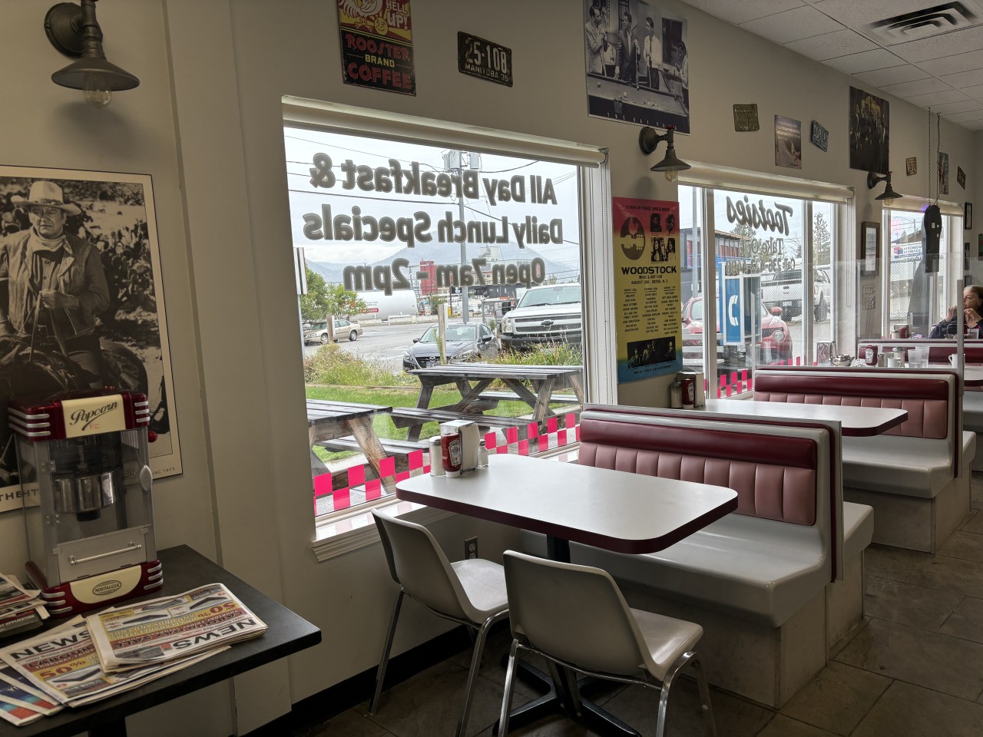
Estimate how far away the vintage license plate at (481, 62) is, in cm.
319.3
